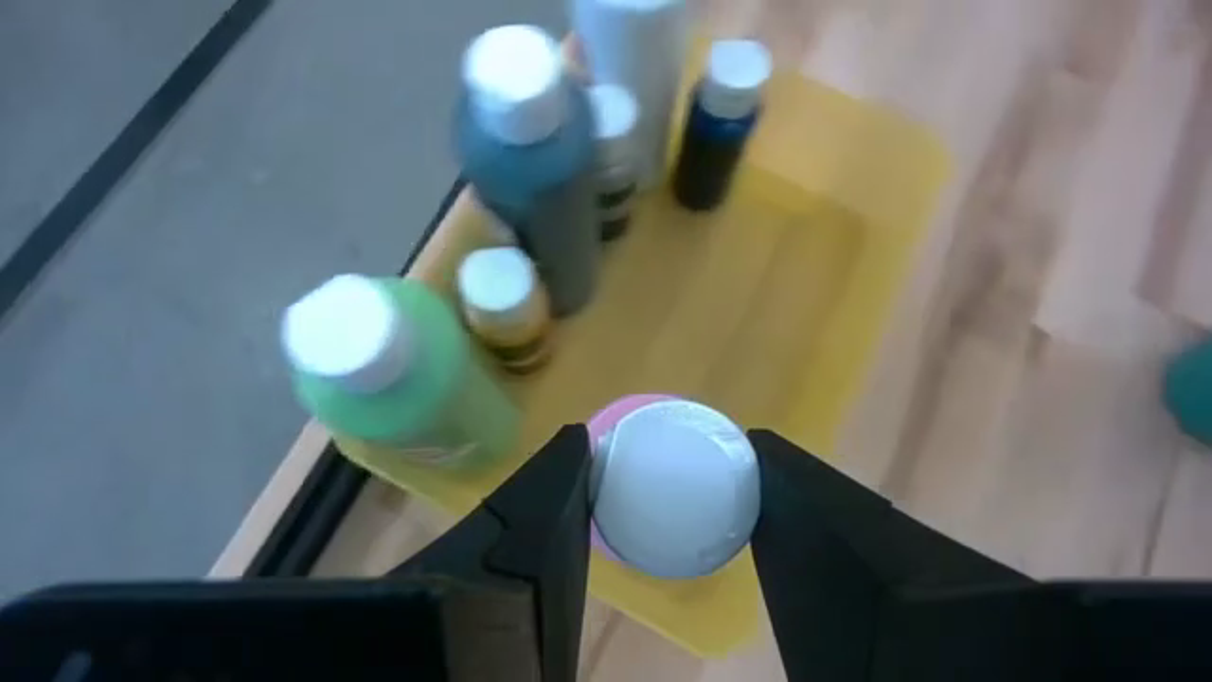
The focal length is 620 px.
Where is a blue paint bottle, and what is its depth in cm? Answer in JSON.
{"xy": [726, 107], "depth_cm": 26.1}
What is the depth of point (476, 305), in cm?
22.1
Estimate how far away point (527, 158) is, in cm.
19.2
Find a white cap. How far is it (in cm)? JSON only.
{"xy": [512, 57], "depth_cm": 17.4}
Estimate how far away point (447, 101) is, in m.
1.34
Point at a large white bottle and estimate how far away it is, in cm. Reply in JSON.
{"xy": [646, 74], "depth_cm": 24.7}
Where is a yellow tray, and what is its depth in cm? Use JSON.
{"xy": [733, 319], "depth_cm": 32.7}
